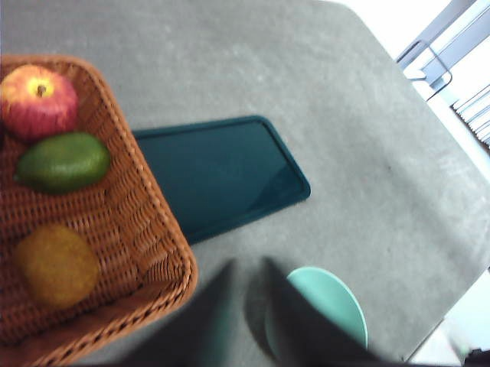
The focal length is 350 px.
Q1. When laying out callouts, which side of the green fruit near x=66, y=162, left or right, is nearer the gripper?
A1. right

Q2. Would it be wrong to say the part of the brown wicker basket near x=121, y=214 is in the right half of the picture?
A2. yes

Q3. Going by the picture, should the red apple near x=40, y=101 be shifted right or left to make it more off-centre?
A3. left

